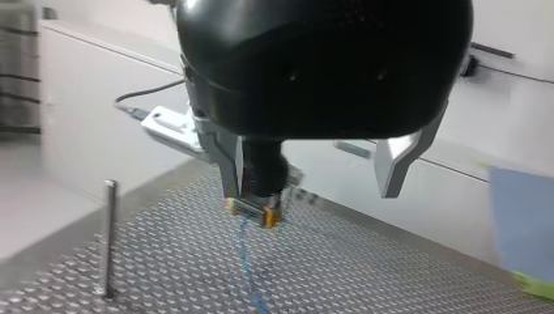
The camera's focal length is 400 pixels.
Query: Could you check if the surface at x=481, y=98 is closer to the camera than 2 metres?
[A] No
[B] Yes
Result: B
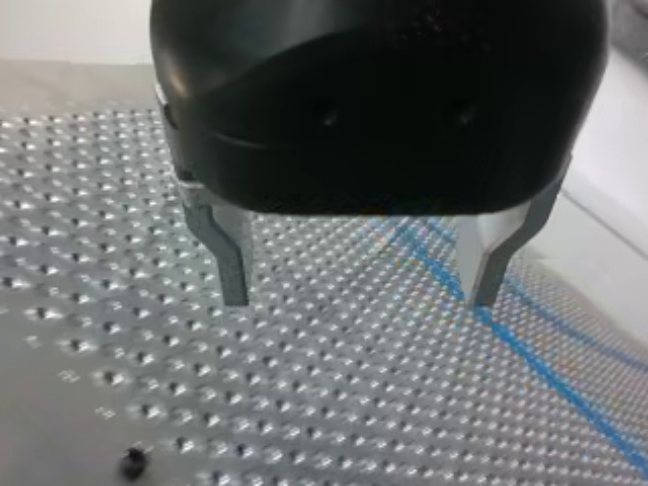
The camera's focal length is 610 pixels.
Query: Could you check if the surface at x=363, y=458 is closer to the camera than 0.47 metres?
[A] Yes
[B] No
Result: A
